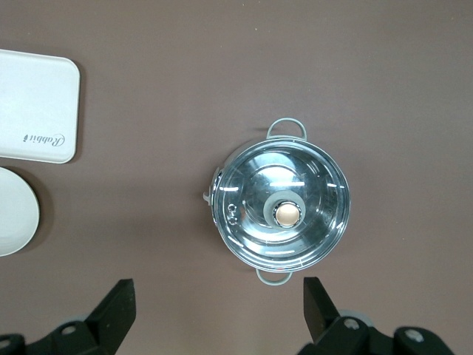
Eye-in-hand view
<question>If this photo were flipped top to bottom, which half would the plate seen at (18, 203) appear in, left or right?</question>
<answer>left</answer>
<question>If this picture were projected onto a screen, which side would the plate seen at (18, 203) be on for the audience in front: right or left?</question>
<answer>left</answer>
